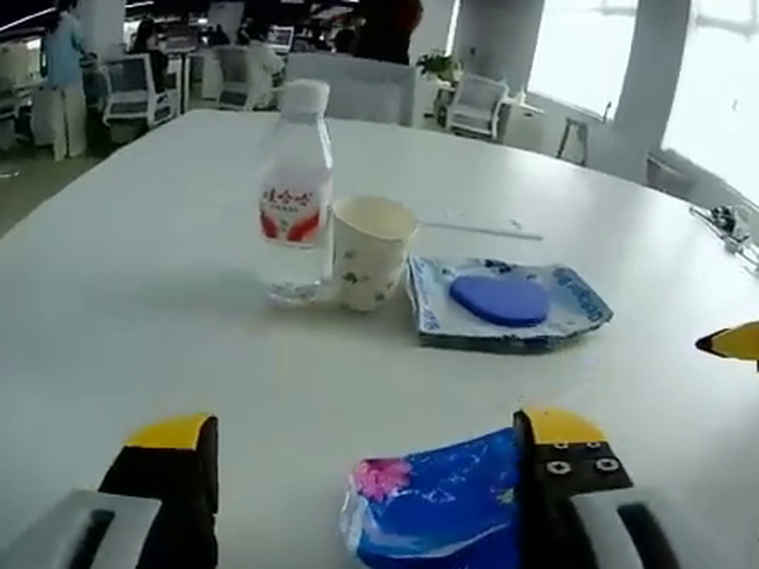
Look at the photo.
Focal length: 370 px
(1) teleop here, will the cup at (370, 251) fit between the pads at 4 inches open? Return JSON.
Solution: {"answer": true}
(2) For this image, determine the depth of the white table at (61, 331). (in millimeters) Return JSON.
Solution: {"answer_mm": 219}
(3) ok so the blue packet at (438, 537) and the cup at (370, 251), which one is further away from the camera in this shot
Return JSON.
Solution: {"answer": "cup"}
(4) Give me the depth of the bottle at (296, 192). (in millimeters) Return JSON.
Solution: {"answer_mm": 246}
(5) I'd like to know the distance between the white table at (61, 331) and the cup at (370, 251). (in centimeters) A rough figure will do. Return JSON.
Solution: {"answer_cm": 27}
